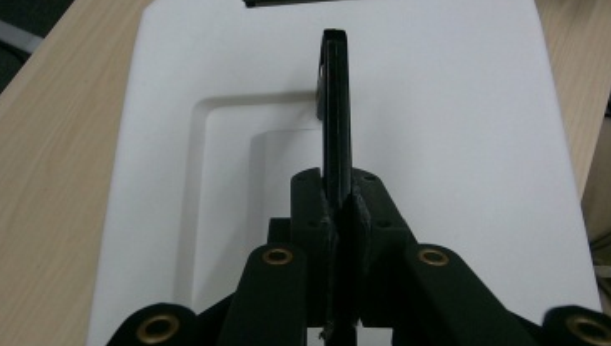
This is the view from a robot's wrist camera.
> What distance separates the surface at (566, 76) from the camera, in centimeters? Answer in a sentence.
In this image, the depth of the surface at (566, 76) is roughly 36.4cm.
> What's the camera's distance to the surface at (169, 341), in centimeters? Answer in a sentence.
From the lens, the surface at (169, 341) is about 5.5cm away.
> For this image, is the camera closer to the surface at (441, 271) or not, when compared with the surface at (106, 156)? (yes/no)
Yes.
> What's the distance to the surface at (373, 263) from the camera position, in centimeters? Answer in a sentence.
The range from the camera to the surface at (373, 263) is 7.7cm.
> Let me know the depth of the surface at (586, 171). (Unit: centimeters) Answer in a sentence.
From the viewpoint of this photo, the surface at (586, 171) is 33.4cm away.
> More than 65cm between the camera and the surface at (60, 325)? (yes/no)
No.
> What's the straight distance from the surface at (441, 271) over to the surface at (60, 325), in centimeters? Answer in a sentence.
The estimated distance from the surface at (60, 325) to the surface at (441, 271) is 38.4cm.
